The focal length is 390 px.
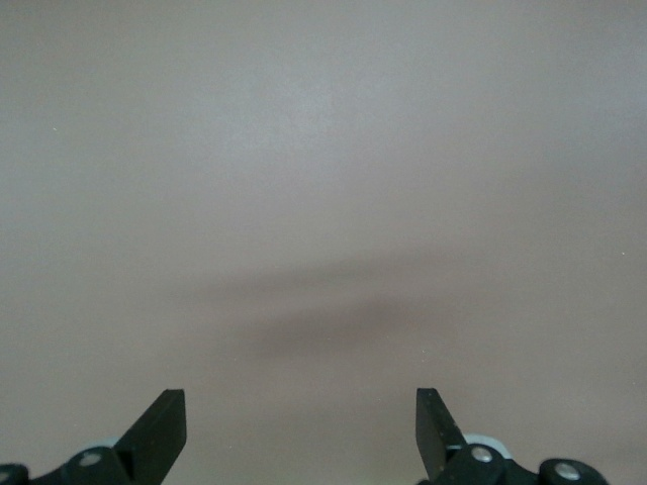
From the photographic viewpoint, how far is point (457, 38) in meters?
0.517

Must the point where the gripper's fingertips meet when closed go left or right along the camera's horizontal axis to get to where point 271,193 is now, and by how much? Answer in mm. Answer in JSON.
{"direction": "left", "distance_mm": 67}

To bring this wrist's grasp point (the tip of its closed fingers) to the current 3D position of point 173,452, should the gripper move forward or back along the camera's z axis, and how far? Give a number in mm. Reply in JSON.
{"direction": "back", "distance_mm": 25}

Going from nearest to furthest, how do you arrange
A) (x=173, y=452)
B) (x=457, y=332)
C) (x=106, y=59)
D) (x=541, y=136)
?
1. (x=173, y=452)
2. (x=106, y=59)
3. (x=541, y=136)
4. (x=457, y=332)

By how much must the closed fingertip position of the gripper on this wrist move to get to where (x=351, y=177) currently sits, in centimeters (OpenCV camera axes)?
(4.5, -15.9, 38.2)

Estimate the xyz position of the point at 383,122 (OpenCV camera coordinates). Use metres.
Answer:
(0.078, -0.170, 0.534)

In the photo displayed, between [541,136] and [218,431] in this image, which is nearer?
[541,136]

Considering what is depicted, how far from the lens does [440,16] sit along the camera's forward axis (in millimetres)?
511

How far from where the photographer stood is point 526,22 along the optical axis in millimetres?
517

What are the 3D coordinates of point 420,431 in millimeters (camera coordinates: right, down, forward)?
(36, 72, 152)

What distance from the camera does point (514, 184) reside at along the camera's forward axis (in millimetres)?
558

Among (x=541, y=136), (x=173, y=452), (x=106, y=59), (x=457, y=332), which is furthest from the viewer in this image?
(x=457, y=332)

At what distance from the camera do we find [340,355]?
1.960ft

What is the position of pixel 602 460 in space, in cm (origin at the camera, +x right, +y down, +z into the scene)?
(46.1, 35.7, 65.1)

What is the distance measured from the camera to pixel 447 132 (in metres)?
0.540

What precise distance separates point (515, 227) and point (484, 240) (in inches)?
1.89

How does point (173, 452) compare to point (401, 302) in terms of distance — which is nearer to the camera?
point (173, 452)

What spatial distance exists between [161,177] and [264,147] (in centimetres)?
14.8

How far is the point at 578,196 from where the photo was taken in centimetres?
56.5

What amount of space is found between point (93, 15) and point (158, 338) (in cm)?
44.2

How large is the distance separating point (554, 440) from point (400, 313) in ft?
1.141

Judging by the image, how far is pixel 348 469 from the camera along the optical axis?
0.637m

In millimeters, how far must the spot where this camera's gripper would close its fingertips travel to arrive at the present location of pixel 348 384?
470

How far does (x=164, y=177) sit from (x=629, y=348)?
75.1 cm

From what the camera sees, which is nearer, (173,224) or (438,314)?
(173,224)

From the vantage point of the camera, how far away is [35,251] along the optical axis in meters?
0.548

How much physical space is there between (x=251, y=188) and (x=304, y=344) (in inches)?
9.59
